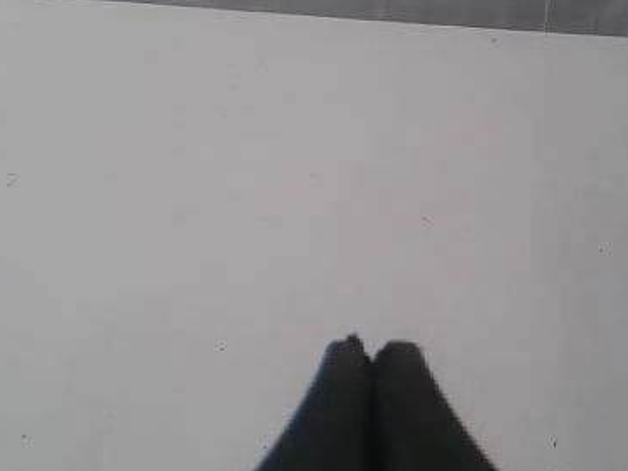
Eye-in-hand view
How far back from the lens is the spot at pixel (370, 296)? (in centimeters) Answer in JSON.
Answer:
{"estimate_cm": 40.5}
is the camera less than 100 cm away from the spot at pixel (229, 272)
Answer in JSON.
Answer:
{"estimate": true}
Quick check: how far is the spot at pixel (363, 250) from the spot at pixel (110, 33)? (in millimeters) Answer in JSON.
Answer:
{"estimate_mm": 347}
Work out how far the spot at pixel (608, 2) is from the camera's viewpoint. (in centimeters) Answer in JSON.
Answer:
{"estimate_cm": 76.7}
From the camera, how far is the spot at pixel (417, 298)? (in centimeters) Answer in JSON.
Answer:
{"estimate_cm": 40.4}
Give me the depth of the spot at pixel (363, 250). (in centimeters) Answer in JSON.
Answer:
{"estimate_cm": 43.7}
